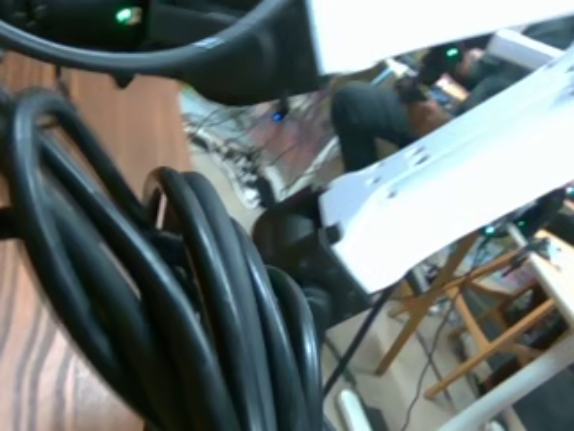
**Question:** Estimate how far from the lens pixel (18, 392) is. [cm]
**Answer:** 33.1

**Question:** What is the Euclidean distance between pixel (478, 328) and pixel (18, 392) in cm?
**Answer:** 225.6

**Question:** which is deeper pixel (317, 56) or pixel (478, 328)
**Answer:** pixel (478, 328)

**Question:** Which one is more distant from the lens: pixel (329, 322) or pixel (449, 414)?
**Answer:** pixel (449, 414)

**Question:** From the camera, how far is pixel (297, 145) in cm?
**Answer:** 264.0

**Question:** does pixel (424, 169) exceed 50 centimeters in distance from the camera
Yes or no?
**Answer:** No.

